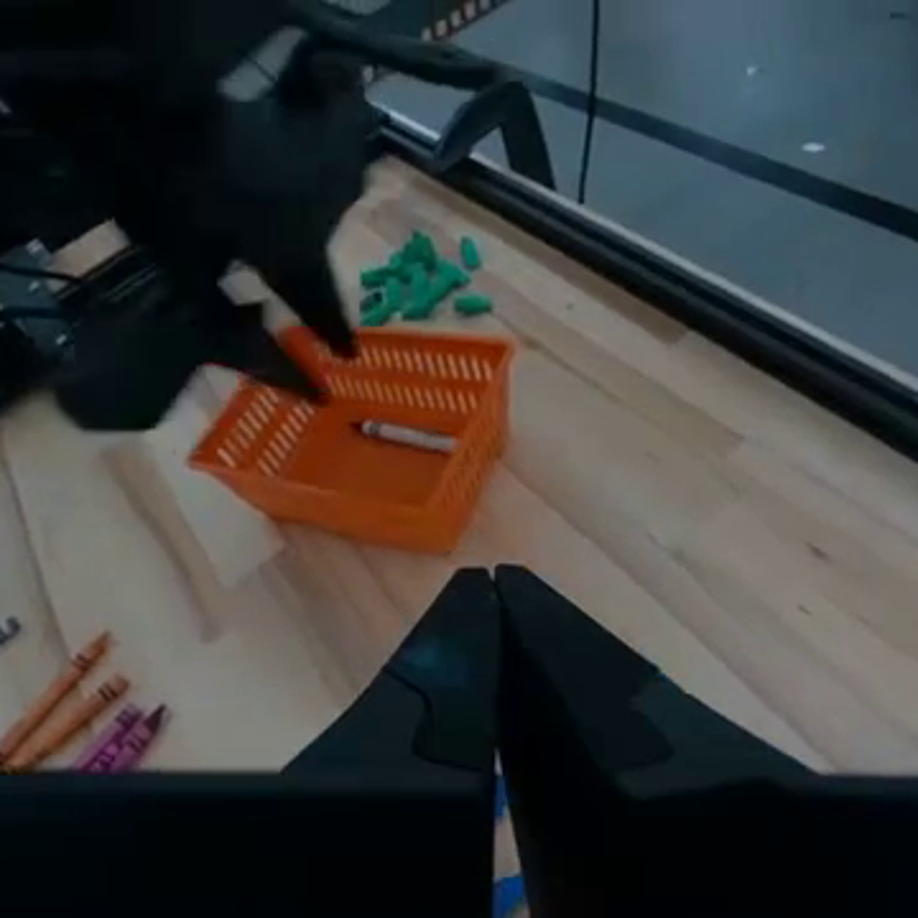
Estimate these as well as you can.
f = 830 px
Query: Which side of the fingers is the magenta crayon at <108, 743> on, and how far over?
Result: left: 0.158m
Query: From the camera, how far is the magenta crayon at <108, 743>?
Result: ~0.407m
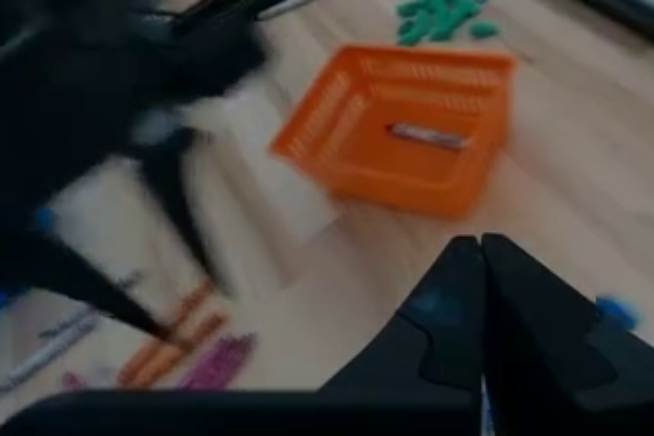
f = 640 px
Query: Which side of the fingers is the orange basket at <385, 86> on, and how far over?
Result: left: 0.034m
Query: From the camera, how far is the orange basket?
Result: ~0.501m
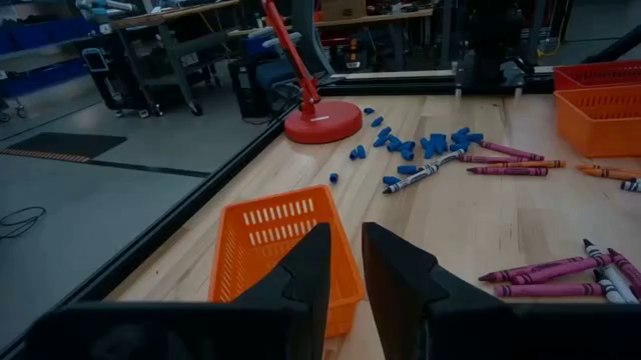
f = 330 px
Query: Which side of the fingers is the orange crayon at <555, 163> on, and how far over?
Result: right: 0.281m
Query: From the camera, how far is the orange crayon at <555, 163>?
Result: ~0.404m
